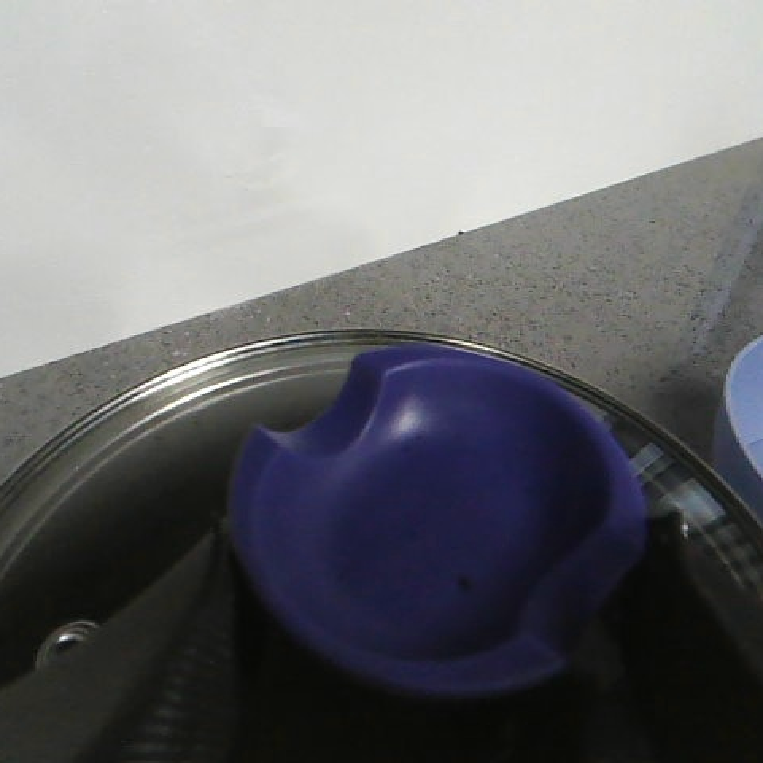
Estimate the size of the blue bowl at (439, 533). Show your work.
Physical span ≈ 5.3 cm
Edge pixels: (302, 427), (587, 621)
Apparent span = √((587 - 302)² + (621 - 427)²) = 345 px
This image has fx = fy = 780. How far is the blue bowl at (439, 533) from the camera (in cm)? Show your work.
Depth = focal length · physical span / apparent span = 780 · 5.3 / 345 = 12.0 cm
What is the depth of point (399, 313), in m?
0.447
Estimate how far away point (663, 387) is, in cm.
43.1
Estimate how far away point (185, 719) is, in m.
0.087
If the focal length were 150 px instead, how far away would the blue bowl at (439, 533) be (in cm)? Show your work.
Depth = focal length · physical span / apparent span = 150 · 5.3 / 345 = 2.3 cm
